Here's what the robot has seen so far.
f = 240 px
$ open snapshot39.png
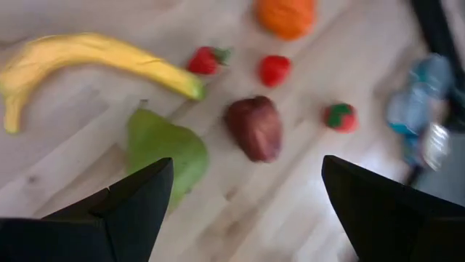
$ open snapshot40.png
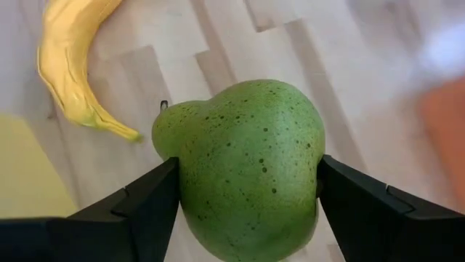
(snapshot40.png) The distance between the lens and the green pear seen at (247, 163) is 3.3 inches.
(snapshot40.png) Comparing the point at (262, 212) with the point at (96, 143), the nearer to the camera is the point at (262, 212).
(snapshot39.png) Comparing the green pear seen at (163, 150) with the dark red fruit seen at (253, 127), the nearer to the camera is the green pear.
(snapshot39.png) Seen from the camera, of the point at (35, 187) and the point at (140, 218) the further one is the point at (35, 187).
